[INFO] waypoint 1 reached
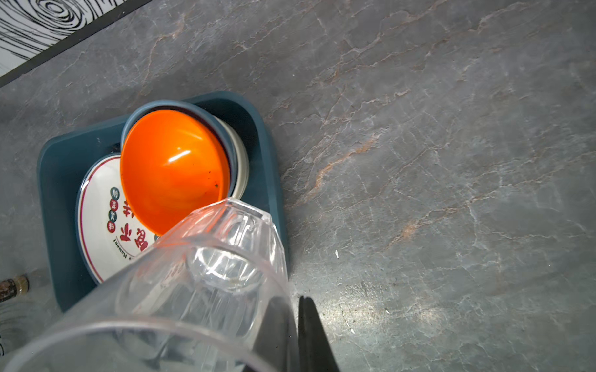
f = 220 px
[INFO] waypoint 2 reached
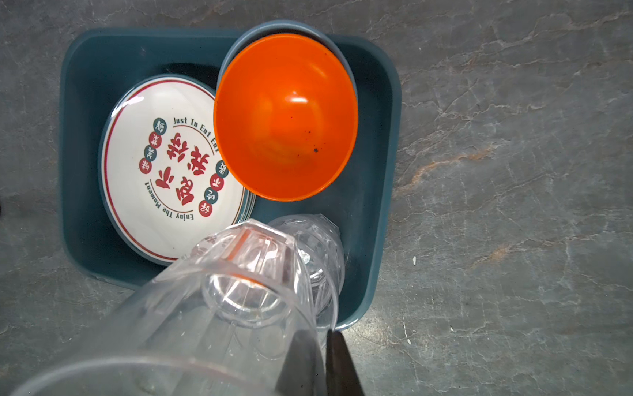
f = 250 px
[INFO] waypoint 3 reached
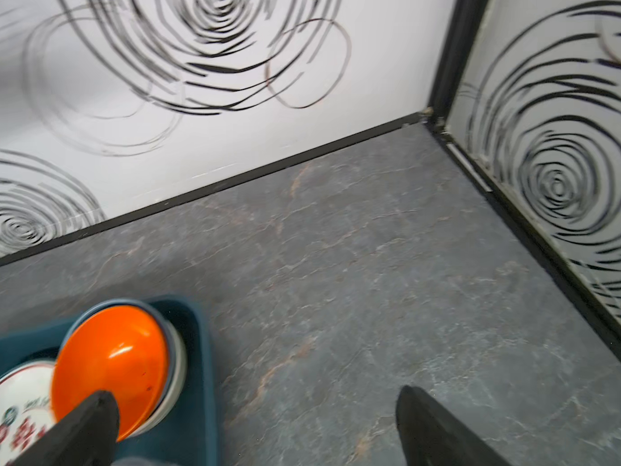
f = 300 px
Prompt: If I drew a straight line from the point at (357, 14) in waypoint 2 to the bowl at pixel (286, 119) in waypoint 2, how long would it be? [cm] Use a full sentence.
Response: Measured point to point, the point at (357, 14) in waypoint 2 and the bowl at pixel (286, 119) in waypoint 2 are 15.5 cm apart.

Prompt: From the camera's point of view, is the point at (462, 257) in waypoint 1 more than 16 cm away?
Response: yes

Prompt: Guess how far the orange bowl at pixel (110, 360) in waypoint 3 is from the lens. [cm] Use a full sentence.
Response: By my estimate, the orange bowl at pixel (110, 360) in waypoint 3 is 27.4 cm from the camera.

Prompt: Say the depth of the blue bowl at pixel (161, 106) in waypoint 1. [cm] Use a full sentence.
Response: The range from the camera to the blue bowl at pixel (161, 106) in waypoint 1 is 19.4 cm.

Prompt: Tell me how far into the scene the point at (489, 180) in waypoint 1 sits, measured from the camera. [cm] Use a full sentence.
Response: The camera sees the point at (489, 180) in waypoint 1 at a depth of 23.2 cm.

